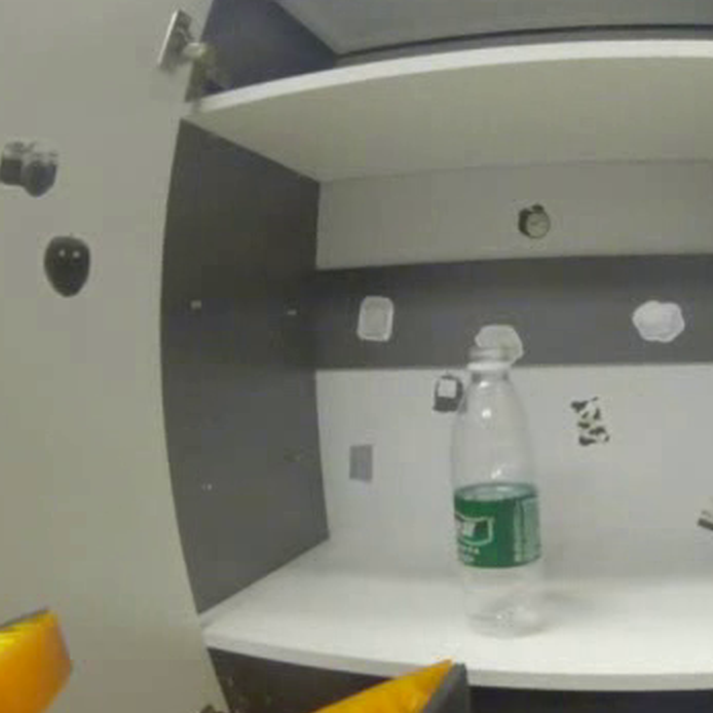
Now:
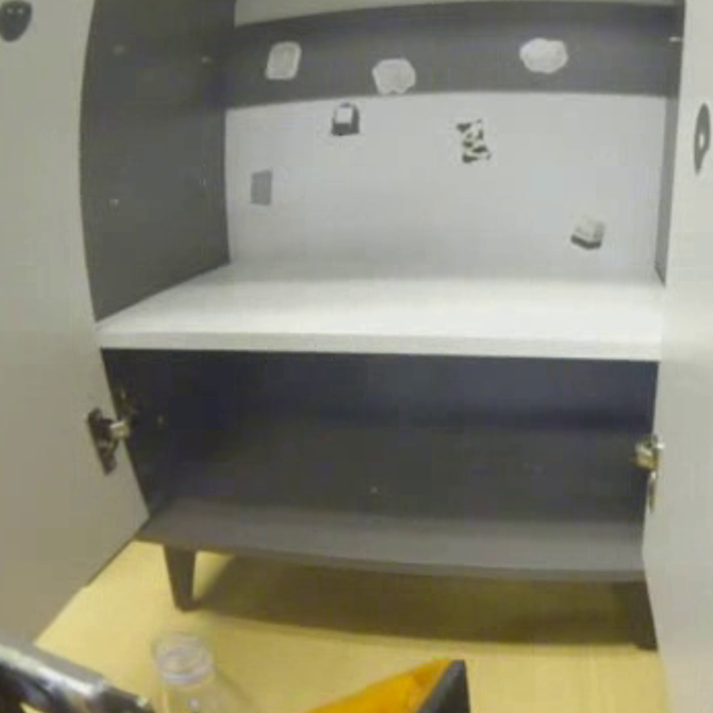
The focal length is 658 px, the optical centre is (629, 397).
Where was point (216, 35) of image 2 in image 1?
[298, 281]
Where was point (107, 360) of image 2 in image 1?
[215, 659]
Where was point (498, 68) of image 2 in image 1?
[611, 336]
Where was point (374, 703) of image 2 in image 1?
on the gripper
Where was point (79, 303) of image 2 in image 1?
[179, 598]
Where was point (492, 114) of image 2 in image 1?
[608, 390]
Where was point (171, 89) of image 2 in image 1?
[253, 344]
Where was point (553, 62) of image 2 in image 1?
[670, 329]
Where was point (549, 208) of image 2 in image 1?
[675, 494]
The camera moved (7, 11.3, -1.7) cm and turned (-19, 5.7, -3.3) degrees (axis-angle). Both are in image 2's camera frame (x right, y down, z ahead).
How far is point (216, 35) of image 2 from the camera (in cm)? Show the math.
In image 1: (298, 281)
Lens distortion: too large to triangulate
Depth ~ 51.3 cm
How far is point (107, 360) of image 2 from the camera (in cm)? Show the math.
In image 1: (215, 659)
Lens distortion: too large to triangulate
Depth ~ 43.1 cm
